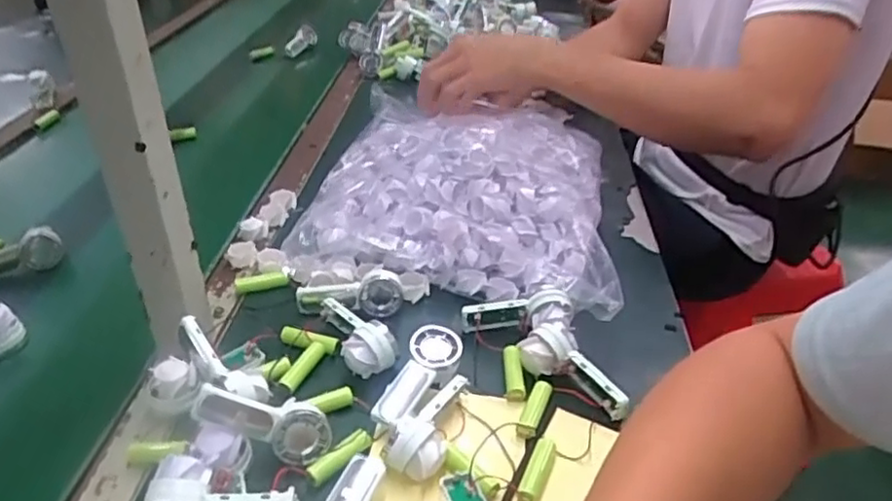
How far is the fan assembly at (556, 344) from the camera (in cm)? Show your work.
Endpoints: (464, 306), (629, 410)
Physical span: about 15.7 cm
Apparent span = sqrt((629 - 464)^2 + (410 - 306)^2) = 195 px
Focal length: about 660 px
Distance = focal length * physical span / apparent span = 660 * 15.7 / 195 = 53.1 cm
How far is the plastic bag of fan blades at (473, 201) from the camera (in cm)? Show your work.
Endpoints: (281, 244), (624, 302)
Physical span: about 37.3 cm
Apparent span = sqrt((624 - 281)^2 + (302 - 244)^2) = 348 px
Distance = focal length * physical span / apparent span = 660 * 37.3 / 348 = 70.7 cm
